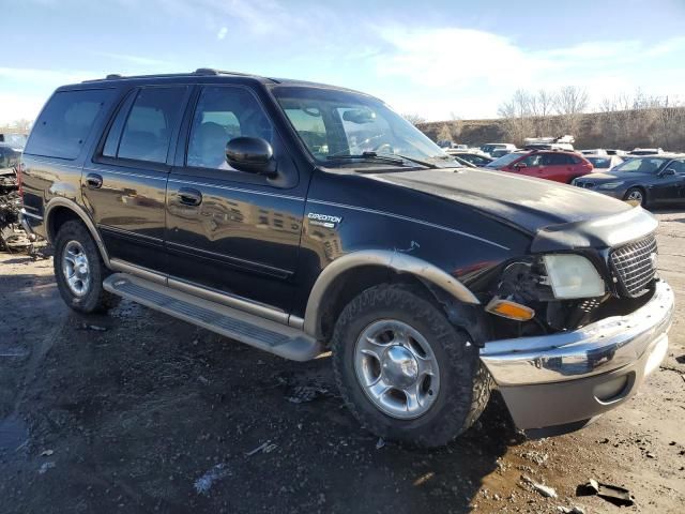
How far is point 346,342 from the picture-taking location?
305 centimetres

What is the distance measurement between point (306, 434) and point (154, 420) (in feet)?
3.06

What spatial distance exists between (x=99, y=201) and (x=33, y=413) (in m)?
1.88

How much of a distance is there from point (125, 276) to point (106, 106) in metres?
1.47

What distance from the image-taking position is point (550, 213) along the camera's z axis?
2.74 m

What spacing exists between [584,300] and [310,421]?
170 centimetres

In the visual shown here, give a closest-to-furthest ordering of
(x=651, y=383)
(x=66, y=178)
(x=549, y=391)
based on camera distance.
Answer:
(x=549, y=391), (x=651, y=383), (x=66, y=178)

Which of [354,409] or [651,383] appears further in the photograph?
[651,383]

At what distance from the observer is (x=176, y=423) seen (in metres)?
3.25

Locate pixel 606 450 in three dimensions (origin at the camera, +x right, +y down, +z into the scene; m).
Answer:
(1.46, 1.07, 3.04)

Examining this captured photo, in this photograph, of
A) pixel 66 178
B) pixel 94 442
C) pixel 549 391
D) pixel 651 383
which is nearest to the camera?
pixel 549 391

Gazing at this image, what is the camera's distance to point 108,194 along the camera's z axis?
4477 mm

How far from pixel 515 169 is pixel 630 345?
15.2 m

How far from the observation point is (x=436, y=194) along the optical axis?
285cm

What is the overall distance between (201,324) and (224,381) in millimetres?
432

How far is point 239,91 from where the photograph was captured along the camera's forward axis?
372 centimetres

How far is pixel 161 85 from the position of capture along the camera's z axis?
4.29m

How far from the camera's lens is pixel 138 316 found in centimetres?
515

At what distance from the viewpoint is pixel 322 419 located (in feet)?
10.8

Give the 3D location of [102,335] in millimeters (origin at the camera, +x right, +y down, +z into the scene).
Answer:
(-2044, 669, 4652)

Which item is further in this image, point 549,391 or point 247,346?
point 247,346

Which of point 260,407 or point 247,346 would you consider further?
point 247,346

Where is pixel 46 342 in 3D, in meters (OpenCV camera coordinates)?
(-2.44, 0.70, 4.51)
